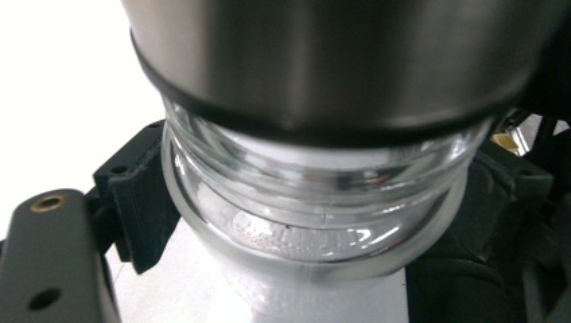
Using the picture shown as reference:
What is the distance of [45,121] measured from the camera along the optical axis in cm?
26.4

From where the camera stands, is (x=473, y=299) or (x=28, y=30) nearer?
(x=473, y=299)

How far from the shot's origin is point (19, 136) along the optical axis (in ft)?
0.82

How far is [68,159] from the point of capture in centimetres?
24.4

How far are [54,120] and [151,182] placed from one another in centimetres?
26.1

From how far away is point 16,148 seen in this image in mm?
243

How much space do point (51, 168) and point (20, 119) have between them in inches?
2.80

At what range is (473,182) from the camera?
3.12 inches

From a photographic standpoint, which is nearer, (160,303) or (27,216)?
(27,216)

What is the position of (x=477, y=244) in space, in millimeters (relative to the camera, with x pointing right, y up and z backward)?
(53, -23, -80)

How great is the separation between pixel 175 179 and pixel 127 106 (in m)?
0.25

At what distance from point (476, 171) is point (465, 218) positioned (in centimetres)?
1.4

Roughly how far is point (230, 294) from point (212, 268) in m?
0.02

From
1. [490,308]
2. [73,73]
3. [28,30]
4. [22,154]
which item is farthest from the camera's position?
[28,30]

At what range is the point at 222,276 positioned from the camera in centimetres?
20.5

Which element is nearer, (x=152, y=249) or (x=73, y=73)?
(x=152, y=249)

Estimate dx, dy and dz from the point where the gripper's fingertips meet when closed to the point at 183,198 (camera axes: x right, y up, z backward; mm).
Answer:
(-33, -15, 28)

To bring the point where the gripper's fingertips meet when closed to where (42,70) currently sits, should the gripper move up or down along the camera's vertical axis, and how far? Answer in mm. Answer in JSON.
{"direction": "up", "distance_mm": 90}

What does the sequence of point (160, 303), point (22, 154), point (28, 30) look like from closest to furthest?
1. point (160, 303)
2. point (22, 154)
3. point (28, 30)

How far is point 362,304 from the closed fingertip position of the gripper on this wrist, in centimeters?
15.2

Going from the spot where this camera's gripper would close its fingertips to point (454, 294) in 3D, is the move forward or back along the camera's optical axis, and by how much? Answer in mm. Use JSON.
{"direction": "forward", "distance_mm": 114}

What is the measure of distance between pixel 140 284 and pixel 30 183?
4.95 inches

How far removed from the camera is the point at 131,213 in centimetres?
7.3

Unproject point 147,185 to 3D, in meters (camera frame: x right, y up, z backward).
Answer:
(-0.036, -0.006, -0.077)

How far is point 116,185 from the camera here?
69 millimetres

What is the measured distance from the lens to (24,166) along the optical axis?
0.23 metres

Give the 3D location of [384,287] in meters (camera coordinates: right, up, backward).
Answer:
(0.073, -0.092, -0.214)
